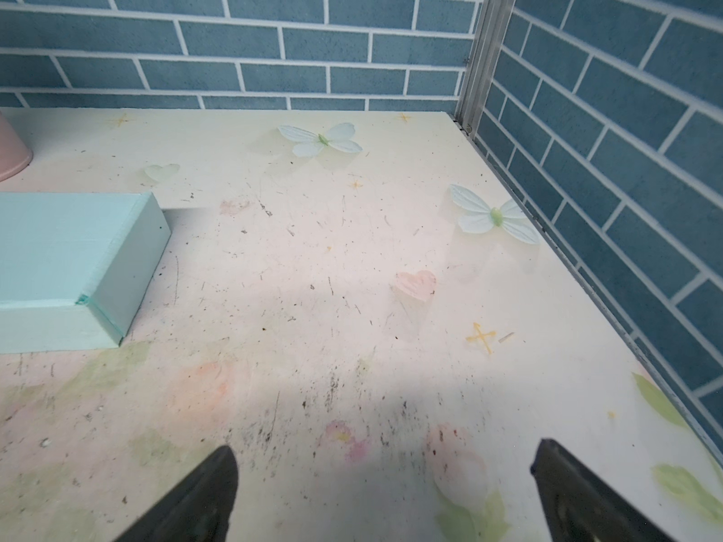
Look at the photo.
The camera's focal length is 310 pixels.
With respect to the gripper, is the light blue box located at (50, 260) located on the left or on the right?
left
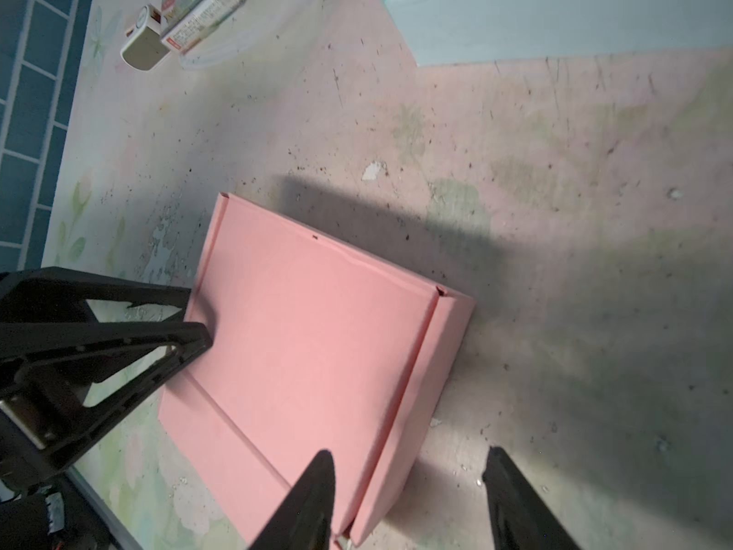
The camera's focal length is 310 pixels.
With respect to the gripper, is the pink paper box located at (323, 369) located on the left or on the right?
left
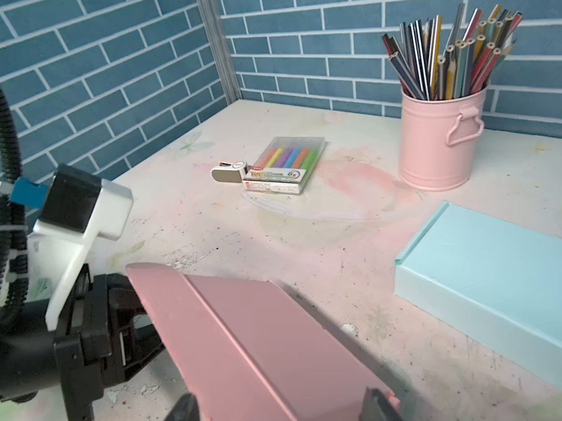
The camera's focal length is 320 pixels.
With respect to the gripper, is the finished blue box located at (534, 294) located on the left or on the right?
right
